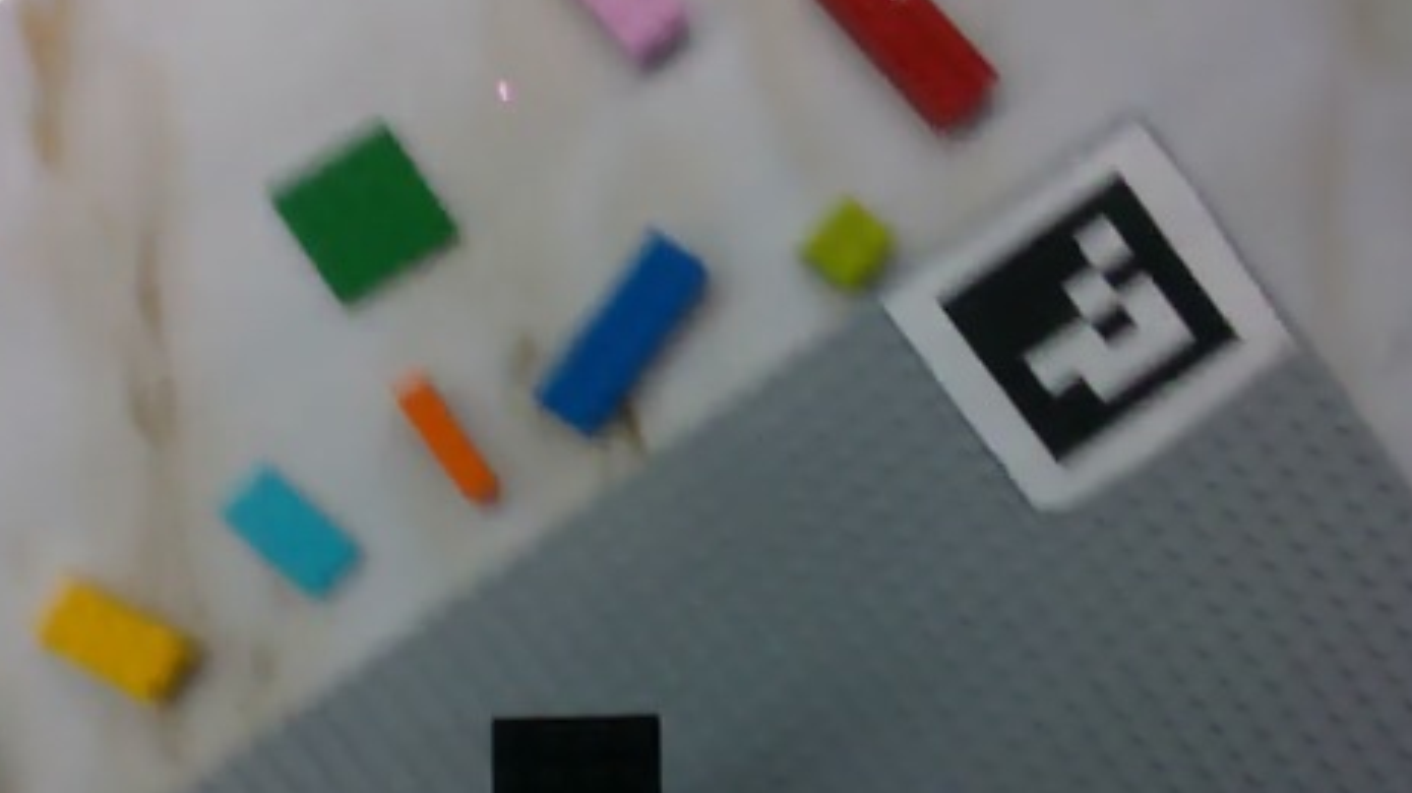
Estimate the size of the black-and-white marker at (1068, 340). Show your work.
Physical size ~ 7.1 cm
Edge pixels: (965, 414), (1219, 235)
Size in pixels = sqrt((1219 - 965)**2 + (414 - 235)**2) = 311 px
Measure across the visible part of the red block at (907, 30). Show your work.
Physical size ~ 1.7 cm
Edge pixels: (875, 59), (934, 6)
Size in pixels = sqrt((934 - 875)**2 + (59 - 6)**2) = 79 px
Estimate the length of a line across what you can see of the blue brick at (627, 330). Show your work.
Physical size ~ 4.7 cm
Edge pixels: (563, 420), (684, 252)
Size in pixels = sqrt((684 - 563)**2 + (420 - 252)**2) = 207 px
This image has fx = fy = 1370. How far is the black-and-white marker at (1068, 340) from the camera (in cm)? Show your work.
Depth = focal length * physical size / size in pixels = 1370 * 7.1 / 311 = 31.3 cm
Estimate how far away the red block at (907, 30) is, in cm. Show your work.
Depth = focal length * physical size / size in pixels = 1370 * 1.7 / 79 = 29.5 cm
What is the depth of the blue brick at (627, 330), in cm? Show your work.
Depth = focal length * physical size / size in pixels = 1370 * 4.7 / 207 = 31.1 cm
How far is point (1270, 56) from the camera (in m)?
0.318
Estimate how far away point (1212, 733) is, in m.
0.325
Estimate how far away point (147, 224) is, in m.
0.317
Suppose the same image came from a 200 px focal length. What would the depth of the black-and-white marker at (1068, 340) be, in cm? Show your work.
Depth = focal length * physical size / size in pixels = 200 * 7.1 / 311 = 4.6 cm
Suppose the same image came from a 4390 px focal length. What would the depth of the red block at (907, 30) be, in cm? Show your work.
Depth = focal length * physical size / size in pixels = 4390 * 1.7 / 79 = 94.5 cm
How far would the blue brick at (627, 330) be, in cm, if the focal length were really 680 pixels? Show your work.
Depth = focal length * physical size / size in pixels = 680 * 4.7 / 207 = 15.4 cm
